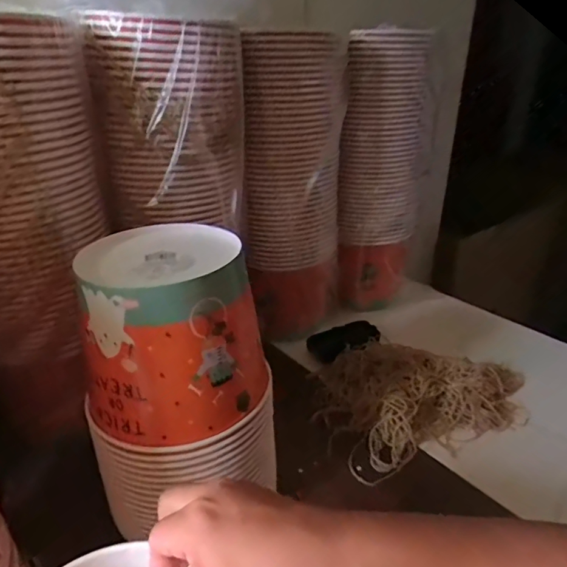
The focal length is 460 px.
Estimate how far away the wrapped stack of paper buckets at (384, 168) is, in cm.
67.4
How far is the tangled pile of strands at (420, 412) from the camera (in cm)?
58.6
